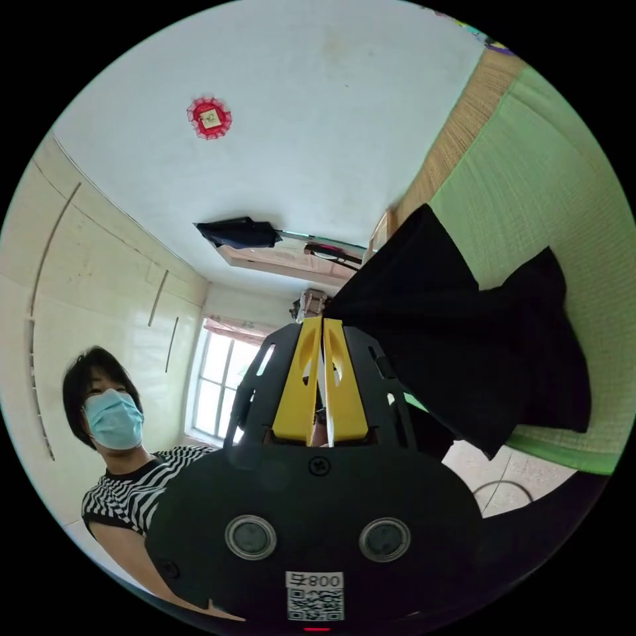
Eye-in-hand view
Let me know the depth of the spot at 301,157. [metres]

0.94 m

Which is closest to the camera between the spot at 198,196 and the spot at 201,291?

the spot at 198,196

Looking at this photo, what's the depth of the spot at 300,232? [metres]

1.88 m

